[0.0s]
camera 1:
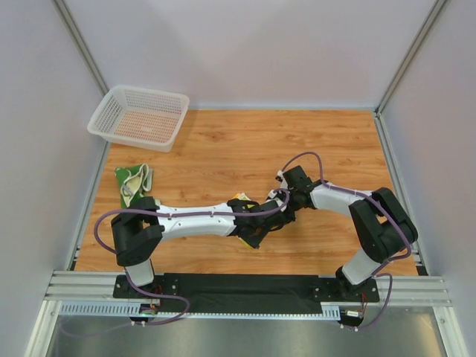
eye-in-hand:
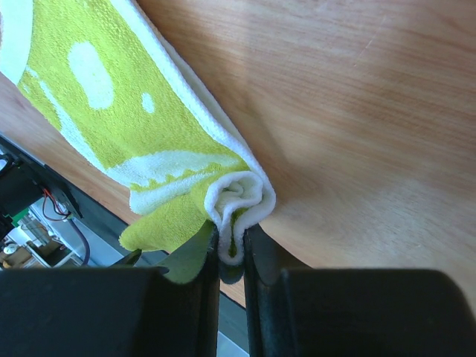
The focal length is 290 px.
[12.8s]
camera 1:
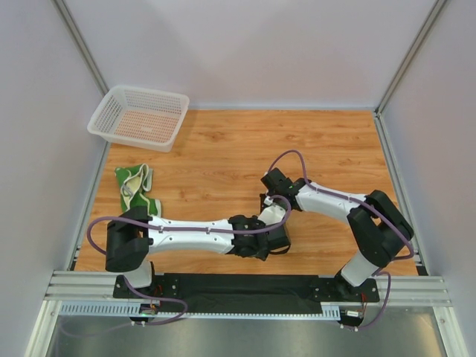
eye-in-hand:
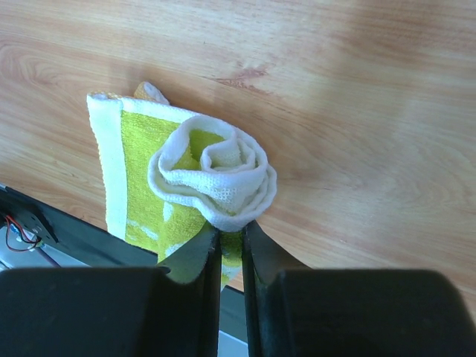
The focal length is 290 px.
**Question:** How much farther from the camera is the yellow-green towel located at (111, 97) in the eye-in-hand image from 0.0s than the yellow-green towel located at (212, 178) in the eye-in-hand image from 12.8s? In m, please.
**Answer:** 0.031 metres

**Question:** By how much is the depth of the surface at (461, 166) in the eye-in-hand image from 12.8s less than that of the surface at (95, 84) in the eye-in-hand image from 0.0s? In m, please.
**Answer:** 0.038 metres

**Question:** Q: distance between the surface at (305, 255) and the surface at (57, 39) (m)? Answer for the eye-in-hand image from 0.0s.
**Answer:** 0.165 metres

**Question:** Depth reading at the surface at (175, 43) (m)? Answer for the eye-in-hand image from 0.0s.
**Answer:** 0.114 metres

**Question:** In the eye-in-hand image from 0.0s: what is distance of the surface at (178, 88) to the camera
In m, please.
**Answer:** 0.114 metres

